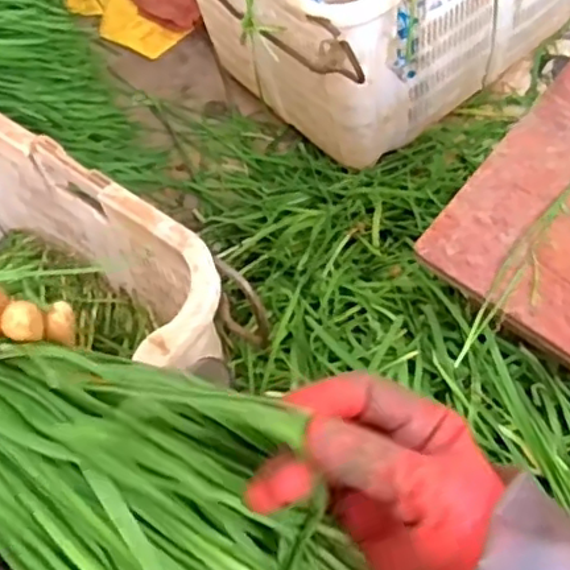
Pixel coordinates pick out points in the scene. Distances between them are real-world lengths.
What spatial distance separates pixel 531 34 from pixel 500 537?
3.658 ft

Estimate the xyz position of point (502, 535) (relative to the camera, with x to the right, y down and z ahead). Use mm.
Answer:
(84, 95, 293)

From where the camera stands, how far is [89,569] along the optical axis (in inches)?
13.56

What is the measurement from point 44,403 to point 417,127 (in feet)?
2.976

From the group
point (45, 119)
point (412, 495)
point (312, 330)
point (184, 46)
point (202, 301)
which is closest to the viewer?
point (412, 495)

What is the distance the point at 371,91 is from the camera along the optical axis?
998mm

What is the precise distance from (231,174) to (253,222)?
15.9cm

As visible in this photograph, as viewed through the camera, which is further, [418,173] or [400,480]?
[418,173]

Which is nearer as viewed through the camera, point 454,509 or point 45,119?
point 454,509

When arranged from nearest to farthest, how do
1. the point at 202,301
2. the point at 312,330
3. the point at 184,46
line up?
the point at 202,301 → the point at 312,330 → the point at 184,46

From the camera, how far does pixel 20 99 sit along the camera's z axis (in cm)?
102.8

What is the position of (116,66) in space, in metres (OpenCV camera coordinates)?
(-0.309, -0.402, 1.341)

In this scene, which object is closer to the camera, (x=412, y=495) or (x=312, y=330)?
(x=412, y=495)

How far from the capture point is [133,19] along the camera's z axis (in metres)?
1.385

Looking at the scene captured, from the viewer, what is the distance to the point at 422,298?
750 millimetres

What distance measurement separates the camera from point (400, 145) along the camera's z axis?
3.764ft

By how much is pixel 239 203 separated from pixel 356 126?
0.230 metres

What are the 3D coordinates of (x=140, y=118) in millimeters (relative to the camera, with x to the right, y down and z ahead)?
(-251, -292, 1280)

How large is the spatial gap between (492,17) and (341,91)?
0.278m

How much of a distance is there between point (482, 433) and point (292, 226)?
463 millimetres

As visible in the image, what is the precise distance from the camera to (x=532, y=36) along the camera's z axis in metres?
1.221

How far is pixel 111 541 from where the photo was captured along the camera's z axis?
0.343 metres

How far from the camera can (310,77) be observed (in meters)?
0.995
